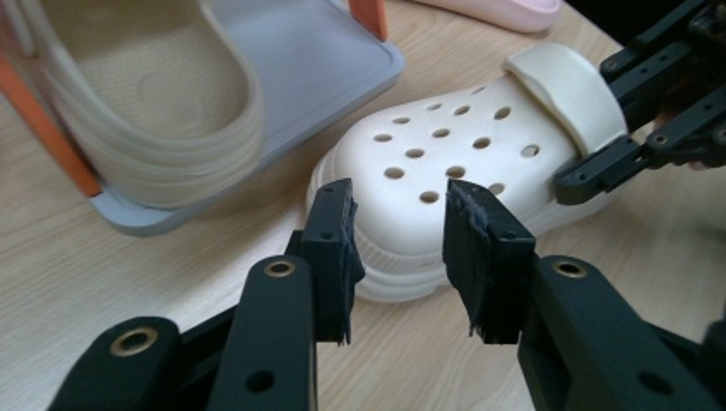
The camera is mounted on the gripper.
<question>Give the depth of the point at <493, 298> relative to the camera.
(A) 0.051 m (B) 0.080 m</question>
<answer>B</answer>
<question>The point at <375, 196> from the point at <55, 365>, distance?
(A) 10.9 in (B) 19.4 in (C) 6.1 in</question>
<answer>C</answer>
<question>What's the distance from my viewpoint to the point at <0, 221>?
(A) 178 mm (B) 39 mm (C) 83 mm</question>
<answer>A</answer>
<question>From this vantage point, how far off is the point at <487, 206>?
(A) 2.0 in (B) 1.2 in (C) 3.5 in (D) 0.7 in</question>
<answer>C</answer>
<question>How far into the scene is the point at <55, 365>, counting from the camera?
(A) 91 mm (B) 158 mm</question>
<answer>B</answer>
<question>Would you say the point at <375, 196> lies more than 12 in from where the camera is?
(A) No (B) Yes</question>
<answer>A</answer>
